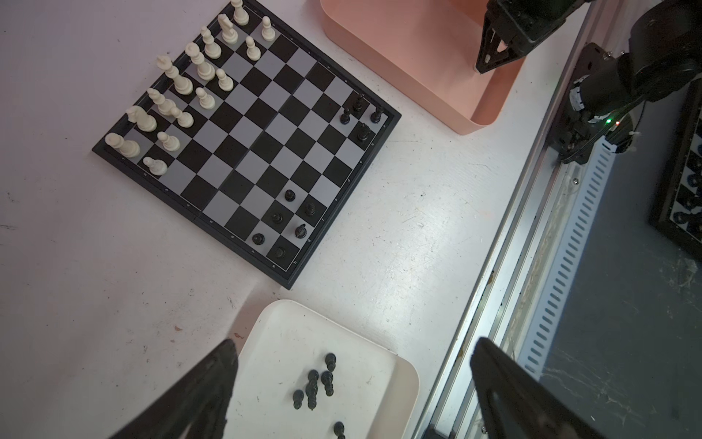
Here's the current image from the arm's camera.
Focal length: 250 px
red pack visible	false
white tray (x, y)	(402,379)
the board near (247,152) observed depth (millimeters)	285
